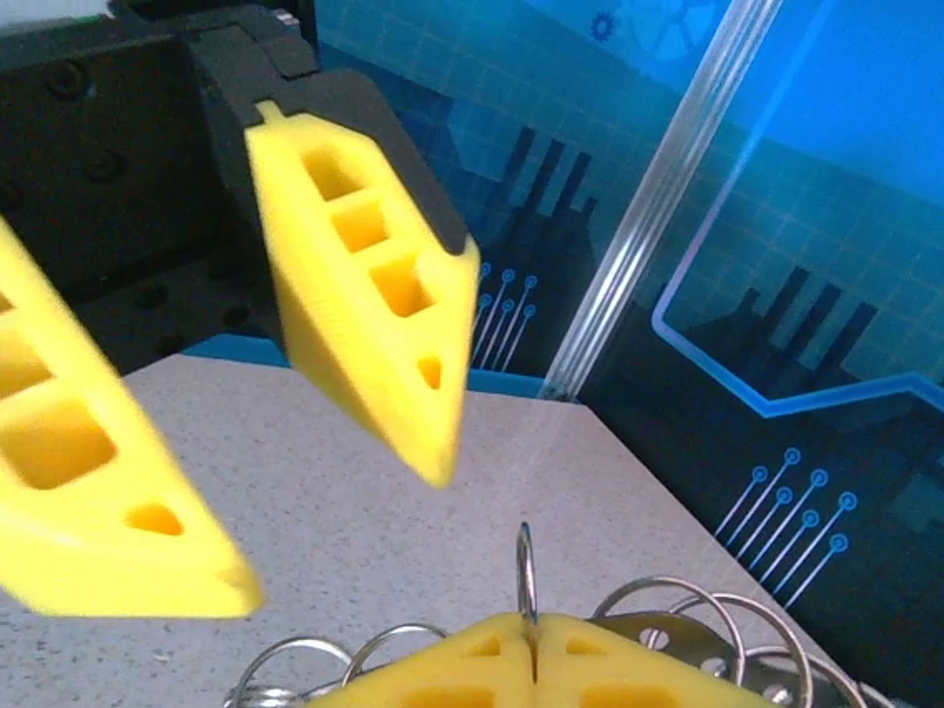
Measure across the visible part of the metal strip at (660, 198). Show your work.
Real span ≈ 5.4 cm
Opposite edges: (639, 187), (676, 206)
Span in pixels = √((676 - 639)² + (206 - 187)²) = 42 px
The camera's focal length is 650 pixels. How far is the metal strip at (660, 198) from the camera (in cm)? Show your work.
Distance from the camera = focal length × real span / span in pixels = 650 × 5.4 / 42 = 83.6 cm
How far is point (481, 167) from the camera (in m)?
0.720
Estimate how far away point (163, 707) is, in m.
0.321
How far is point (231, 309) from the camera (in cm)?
15.2
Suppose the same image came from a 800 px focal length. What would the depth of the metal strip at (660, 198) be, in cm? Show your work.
Distance from the camera = focal length × real span / span in pixels = 800 × 5.4 / 42 = 102.9 cm
